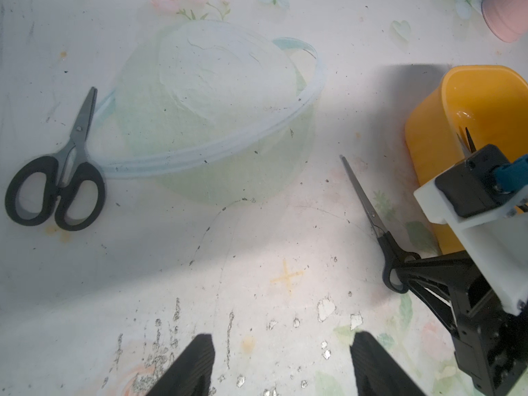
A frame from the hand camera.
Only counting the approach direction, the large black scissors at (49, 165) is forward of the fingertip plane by 108 mm.
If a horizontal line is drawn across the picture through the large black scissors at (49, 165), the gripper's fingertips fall below it.
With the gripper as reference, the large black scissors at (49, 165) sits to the left.
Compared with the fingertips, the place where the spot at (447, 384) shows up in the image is lower.
